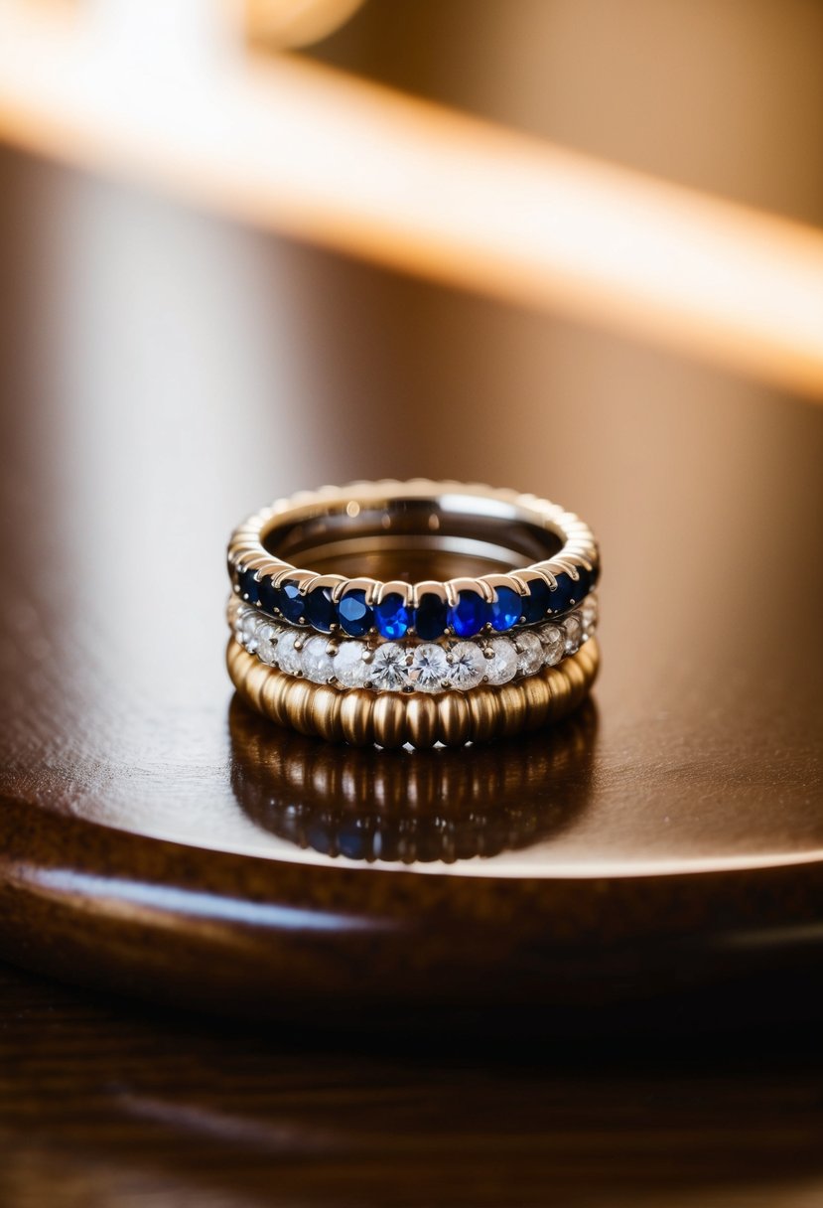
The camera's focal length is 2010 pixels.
Work out how far the blue sapphire ring band at [416, 548] is from the ring at [412, 610].
My estimate is 2.5cm.
What's the camera depth reading for the ribbed gold band at [415, 706]?
I'd estimate 10.9cm.
The blue sapphire ring band at [416, 548]: how long?
It measures roughly 2.3cm.
The blue sapphire ring band at [416, 548] and the ring at [412, 610]: which one is nearer to the camera?
Should be the ring.
